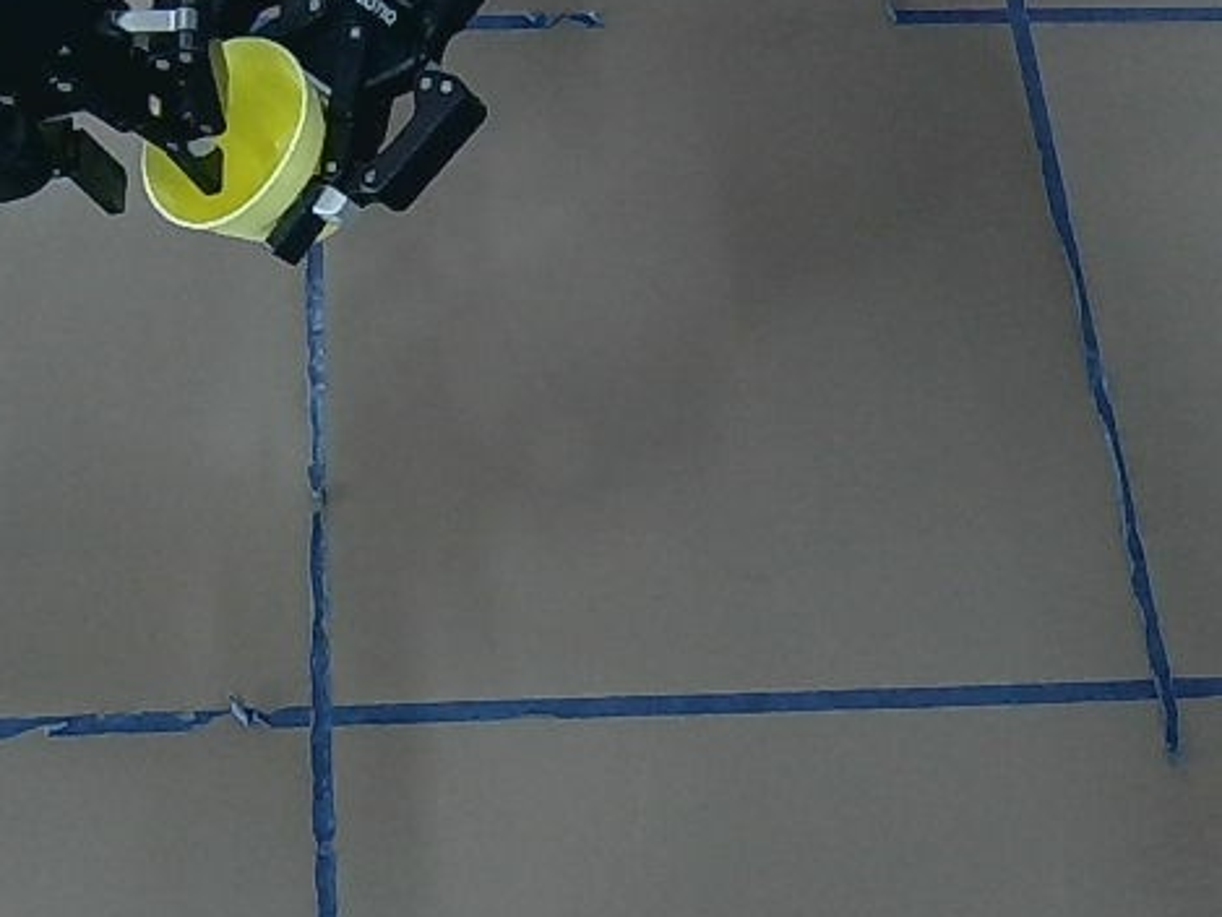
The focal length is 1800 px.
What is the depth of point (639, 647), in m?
0.855
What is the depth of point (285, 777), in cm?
82.0
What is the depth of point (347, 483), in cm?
88.2
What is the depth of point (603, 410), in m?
0.907
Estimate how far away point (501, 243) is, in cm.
94.6
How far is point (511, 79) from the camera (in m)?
0.994
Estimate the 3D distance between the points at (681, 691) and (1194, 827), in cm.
24.5
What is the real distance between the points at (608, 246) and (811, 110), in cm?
14.4
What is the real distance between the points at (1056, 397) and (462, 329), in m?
0.307
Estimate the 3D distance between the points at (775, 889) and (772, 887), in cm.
0.2
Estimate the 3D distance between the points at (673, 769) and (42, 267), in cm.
40.9
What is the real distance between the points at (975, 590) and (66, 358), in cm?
46.6
